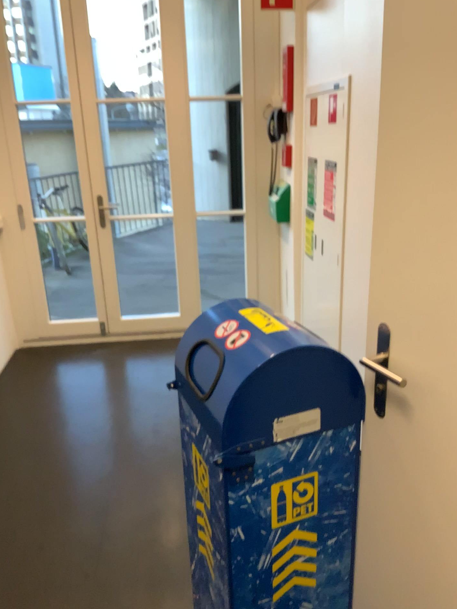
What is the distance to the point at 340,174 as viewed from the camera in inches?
96.1

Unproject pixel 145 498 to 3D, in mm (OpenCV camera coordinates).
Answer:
(-370, 857, 2299)

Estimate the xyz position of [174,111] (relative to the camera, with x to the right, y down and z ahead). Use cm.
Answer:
(-37, -132, 352)

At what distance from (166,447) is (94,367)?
118 cm

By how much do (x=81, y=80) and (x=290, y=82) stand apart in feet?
4.67

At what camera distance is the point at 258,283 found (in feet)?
13.1

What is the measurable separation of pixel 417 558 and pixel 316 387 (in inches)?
17.0

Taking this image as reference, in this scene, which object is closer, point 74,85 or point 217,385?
point 217,385

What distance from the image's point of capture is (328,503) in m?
1.32

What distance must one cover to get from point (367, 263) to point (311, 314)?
3.23 feet

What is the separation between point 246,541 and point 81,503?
1278 millimetres

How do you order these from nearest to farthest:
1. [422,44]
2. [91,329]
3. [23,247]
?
[422,44]
[23,247]
[91,329]

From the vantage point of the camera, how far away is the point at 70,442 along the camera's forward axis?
108 inches

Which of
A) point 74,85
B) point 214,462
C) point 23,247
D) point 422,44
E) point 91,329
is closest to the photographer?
point 422,44

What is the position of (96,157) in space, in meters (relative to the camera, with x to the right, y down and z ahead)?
(-0.93, -1.03, 3.62)

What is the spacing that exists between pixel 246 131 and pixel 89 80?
1.10m

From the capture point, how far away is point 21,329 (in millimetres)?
3916

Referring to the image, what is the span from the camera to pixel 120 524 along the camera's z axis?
2.15m

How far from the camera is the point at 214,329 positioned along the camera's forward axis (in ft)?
4.40

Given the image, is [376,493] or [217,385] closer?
[217,385]

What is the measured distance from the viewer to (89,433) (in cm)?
282

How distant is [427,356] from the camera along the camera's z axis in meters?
1.03

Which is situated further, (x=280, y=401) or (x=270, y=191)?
(x=270, y=191)
